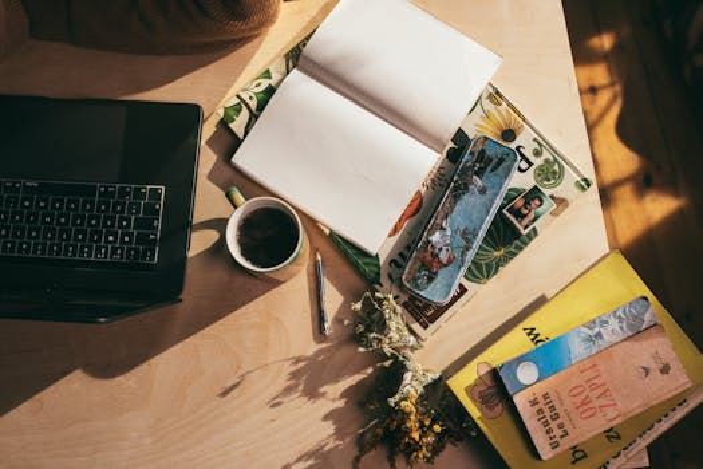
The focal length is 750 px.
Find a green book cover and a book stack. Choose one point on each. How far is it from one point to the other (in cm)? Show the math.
Green book cover: at (422, 205), depth ≈ 96.0 cm
Book stack: at (593, 377), depth ≈ 90.4 cm
Offset across the image ≈ 29.0 cm
Depth offset = 96.0 - 90.4 = 5.6 cm
Straight-line distance = √(offset across the image² + depth offset²) = √(29.0² + 5.6²) = 29.5 cm
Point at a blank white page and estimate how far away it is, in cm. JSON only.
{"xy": [334, 161], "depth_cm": 95.0}
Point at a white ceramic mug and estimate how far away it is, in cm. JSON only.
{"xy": [245, 217], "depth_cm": 89.7}
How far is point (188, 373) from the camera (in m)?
0.939
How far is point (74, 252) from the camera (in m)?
0.925
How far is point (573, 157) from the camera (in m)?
0.976
